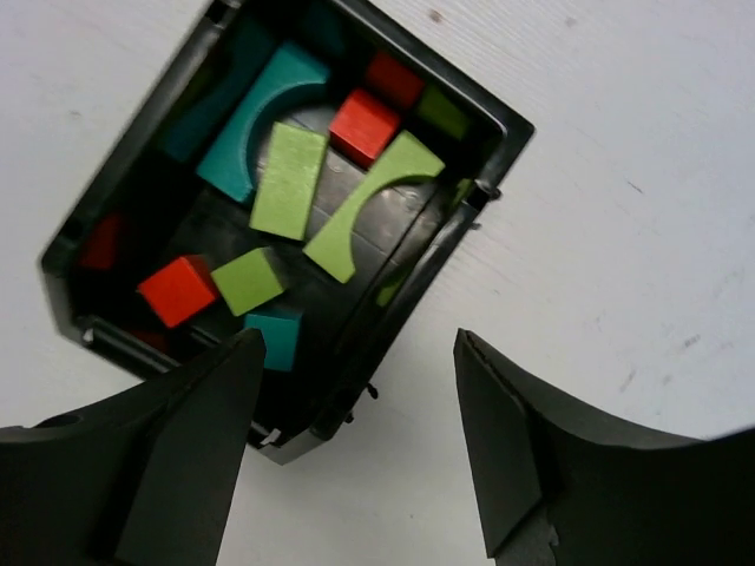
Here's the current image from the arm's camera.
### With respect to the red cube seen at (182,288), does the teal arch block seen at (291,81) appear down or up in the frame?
up

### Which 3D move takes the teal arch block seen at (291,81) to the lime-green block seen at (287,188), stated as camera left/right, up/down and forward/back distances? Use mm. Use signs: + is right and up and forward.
[-3, -47, 5]

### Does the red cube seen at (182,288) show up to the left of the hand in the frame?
Yes

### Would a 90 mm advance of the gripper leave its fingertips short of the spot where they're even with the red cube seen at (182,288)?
No

